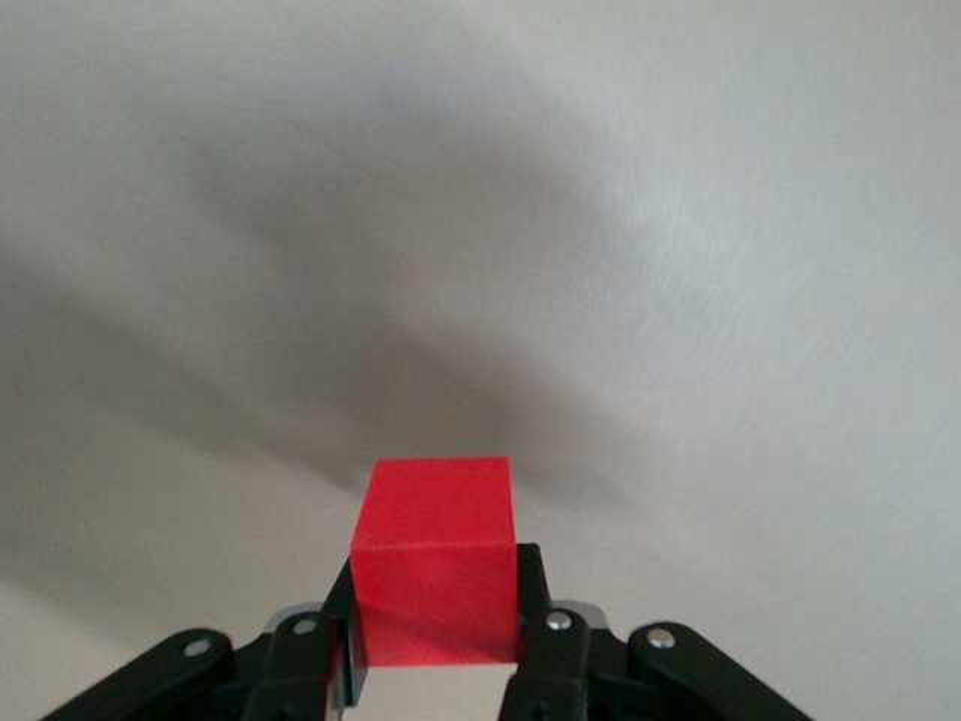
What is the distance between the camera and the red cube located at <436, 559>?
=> 4.9 in
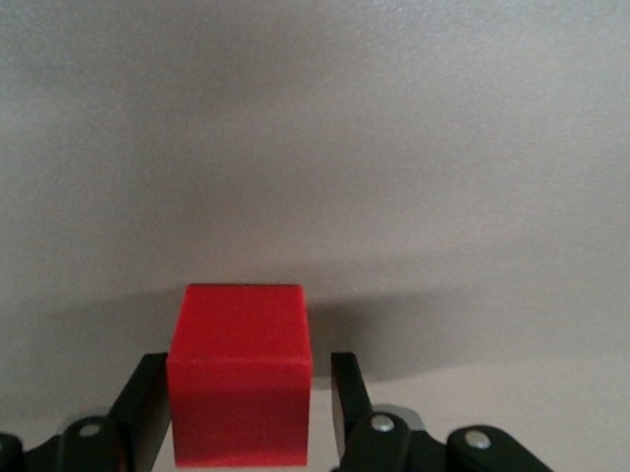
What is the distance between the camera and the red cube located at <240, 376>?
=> 5.0 in
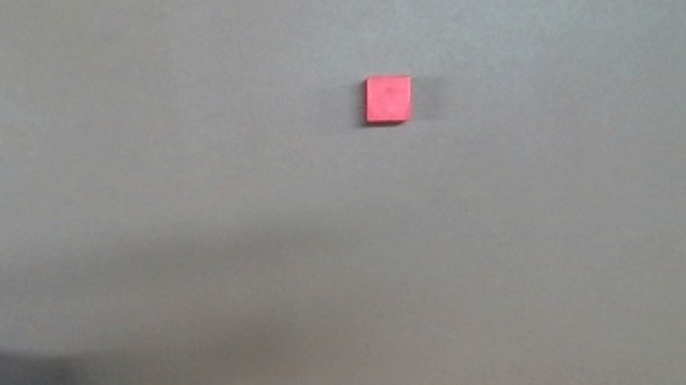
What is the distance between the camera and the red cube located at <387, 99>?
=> 21.7 in
